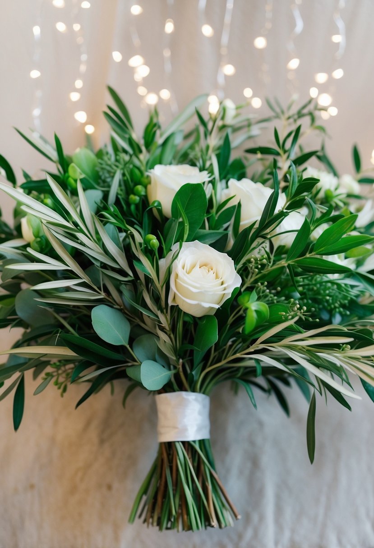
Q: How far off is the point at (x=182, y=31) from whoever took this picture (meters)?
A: 0.745 metres
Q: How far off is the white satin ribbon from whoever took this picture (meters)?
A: 0.546 metres
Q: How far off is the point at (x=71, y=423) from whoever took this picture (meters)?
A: 0.687 metres
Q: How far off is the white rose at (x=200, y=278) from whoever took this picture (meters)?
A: 0.457 metres
